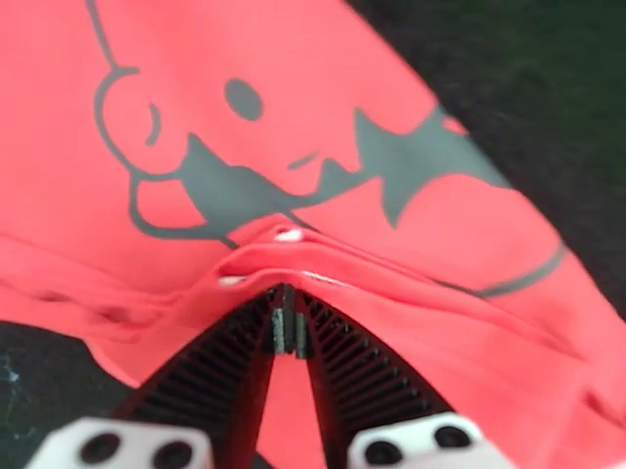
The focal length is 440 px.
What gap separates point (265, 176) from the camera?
125 millimetres

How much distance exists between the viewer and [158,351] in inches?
5.27

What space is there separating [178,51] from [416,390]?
99mm

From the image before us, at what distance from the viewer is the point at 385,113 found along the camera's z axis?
117 mm

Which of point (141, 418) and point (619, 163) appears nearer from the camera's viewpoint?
point (141, 418)

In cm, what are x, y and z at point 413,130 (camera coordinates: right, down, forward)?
(2.8, -2.6, 11.7)

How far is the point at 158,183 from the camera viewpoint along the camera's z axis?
0.126 metres

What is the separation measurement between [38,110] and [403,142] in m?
0.098

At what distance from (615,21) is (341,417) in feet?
0.374

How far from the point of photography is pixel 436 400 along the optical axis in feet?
0.284

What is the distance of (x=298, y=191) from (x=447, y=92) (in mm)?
48

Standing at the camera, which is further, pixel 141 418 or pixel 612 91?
pixel 612 91

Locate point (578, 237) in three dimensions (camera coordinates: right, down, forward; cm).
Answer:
(8.1, 0.3, 13.3)

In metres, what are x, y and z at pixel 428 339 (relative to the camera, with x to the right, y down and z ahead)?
(0.038, 0.035, 0.138)

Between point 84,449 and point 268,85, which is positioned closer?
point 84,449

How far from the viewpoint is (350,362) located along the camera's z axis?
0.097 metres

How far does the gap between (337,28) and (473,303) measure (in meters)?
0.087

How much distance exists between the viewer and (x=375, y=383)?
0.092m

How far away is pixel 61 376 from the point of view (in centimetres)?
16.4

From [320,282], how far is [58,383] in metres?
0.110

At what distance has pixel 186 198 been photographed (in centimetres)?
12.8
